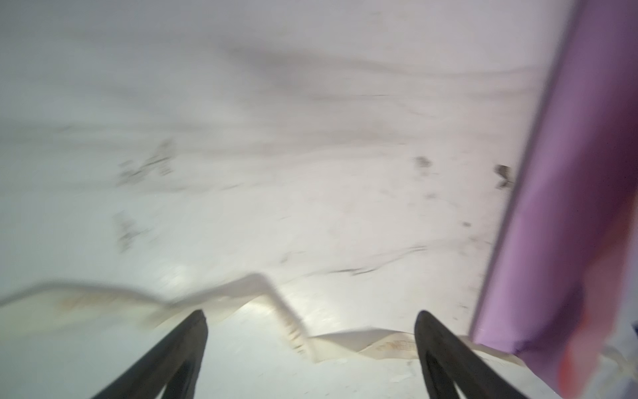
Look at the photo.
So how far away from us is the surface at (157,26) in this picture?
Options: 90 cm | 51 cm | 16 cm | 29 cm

16 cm

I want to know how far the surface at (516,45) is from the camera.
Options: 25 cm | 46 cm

25 cm

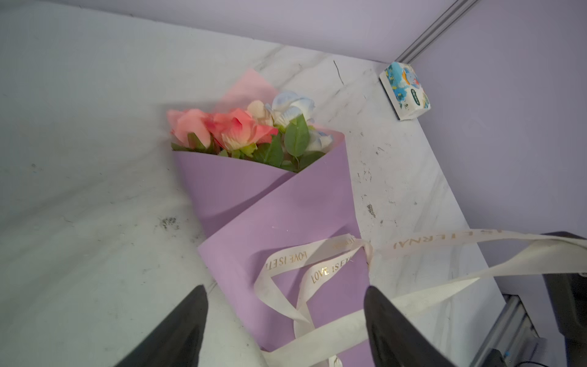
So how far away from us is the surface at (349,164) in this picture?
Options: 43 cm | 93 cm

43 cm

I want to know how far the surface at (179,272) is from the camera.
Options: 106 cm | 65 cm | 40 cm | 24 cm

24 cm

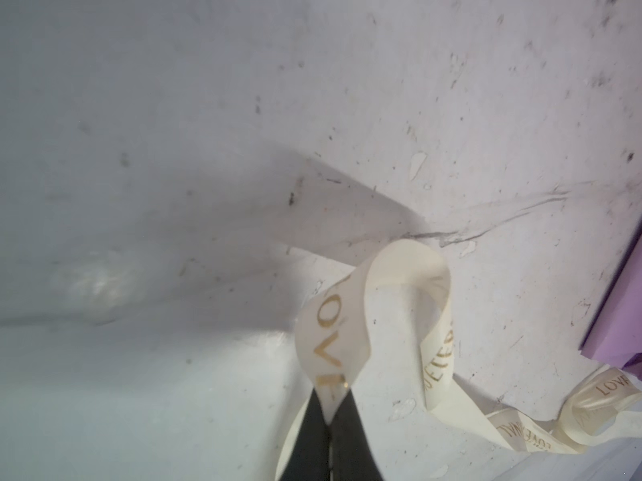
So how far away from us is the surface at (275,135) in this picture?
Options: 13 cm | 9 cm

9 cm

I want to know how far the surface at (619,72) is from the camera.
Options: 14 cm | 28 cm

14 cm

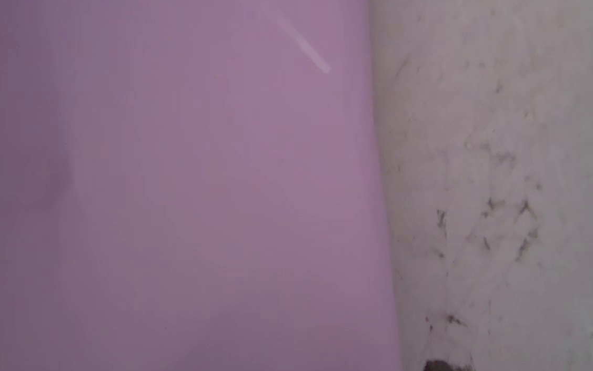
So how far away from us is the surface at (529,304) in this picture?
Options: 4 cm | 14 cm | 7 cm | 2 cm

14 cm

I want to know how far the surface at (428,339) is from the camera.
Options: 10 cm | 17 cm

17 cm

